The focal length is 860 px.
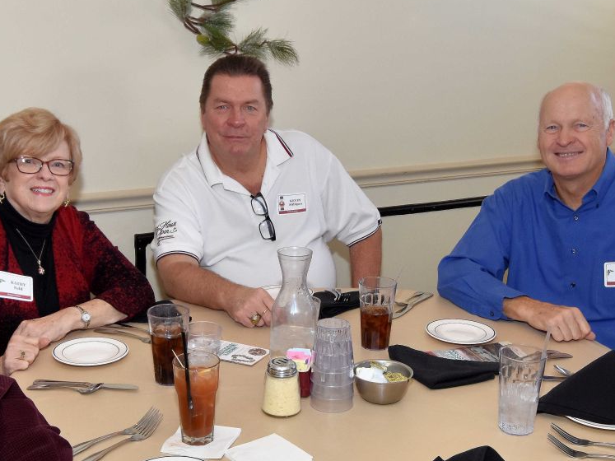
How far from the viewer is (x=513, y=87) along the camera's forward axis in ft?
13.6

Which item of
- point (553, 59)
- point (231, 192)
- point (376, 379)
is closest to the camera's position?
point (376, 379)

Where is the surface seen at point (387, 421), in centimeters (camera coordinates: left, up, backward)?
(-16, -39, -175)

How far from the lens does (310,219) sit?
123 inches

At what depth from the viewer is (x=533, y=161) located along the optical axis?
4.28 metres

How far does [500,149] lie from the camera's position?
4226 millimetres

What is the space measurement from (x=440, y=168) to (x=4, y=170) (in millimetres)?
2215

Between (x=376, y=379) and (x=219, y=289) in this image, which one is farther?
(x=219, y=289)

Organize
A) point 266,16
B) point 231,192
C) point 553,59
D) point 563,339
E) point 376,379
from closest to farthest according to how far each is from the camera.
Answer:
point 376,379 → point 563,339 → point 231,192 → point 266,16 → point 553,59

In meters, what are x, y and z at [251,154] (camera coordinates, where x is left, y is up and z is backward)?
(0.19, 0.26, -2.95)

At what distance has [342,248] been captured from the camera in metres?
3.98

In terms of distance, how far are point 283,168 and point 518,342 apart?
3.82 feet

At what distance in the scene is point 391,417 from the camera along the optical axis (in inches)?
69.5

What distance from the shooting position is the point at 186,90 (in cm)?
344

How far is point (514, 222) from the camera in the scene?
110 inches

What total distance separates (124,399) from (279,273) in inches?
48.0

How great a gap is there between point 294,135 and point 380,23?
86 centimetres

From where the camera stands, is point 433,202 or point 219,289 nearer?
point 219,289

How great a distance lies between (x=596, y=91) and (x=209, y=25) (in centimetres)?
148

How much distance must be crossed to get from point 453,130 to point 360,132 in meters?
0.51

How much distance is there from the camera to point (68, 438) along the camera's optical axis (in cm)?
168

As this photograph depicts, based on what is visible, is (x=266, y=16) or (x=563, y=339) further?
(x=266, y=16)

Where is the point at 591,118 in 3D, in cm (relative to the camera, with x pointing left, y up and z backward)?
(-86, 34, -264)
